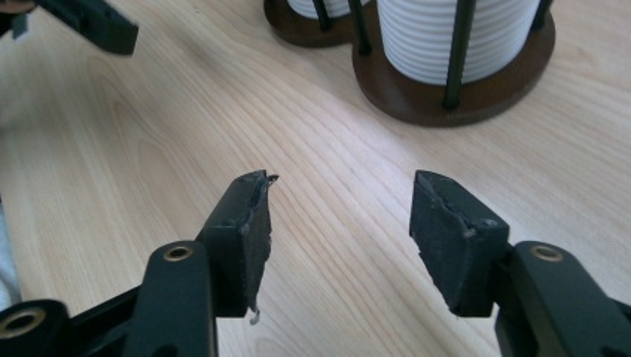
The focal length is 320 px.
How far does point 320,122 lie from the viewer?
20.2 centimetres

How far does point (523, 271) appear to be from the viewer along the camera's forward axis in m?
0.063

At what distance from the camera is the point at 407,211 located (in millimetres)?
165

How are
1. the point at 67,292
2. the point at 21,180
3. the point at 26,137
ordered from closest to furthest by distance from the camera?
the point at 67,292 → the point at 21,180 → the point at 26,137

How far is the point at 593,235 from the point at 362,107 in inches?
5.03

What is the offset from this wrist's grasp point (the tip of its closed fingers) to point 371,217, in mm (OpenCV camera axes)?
(21, 14, 57)

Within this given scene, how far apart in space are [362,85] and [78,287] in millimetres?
223

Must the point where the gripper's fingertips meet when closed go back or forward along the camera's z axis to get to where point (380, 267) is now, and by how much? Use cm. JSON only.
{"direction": "forward", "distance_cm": 4.6}

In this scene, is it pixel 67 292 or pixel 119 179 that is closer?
pixel 67 292

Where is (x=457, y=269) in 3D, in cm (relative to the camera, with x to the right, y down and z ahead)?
(3.3, 2.1, 7.4)

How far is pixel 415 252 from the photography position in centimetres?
15.6

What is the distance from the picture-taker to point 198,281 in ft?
0.200

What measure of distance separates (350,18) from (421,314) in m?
0.183

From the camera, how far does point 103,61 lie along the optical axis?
30.7cm

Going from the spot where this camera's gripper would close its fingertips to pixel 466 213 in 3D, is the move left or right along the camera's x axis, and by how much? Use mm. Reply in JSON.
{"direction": "right", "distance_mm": 26}

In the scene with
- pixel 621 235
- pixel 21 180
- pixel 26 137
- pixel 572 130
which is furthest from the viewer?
pixel 26 137

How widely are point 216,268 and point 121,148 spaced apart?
0.730ft

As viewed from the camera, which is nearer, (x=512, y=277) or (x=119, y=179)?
(x=512, y=277)

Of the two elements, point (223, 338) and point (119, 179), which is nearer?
point (223, 338)

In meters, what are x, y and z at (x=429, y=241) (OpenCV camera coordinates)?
(0.031, 0.018, 0.089)

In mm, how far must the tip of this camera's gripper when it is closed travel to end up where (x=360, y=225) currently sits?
62

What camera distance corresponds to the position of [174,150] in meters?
0.231

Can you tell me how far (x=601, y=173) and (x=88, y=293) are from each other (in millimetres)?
290

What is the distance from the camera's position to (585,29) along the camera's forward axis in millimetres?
175

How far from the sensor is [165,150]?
234mm

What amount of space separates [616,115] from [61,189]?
35.9 centimetres

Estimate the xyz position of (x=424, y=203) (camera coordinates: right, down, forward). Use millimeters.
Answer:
(31, 7, 90)
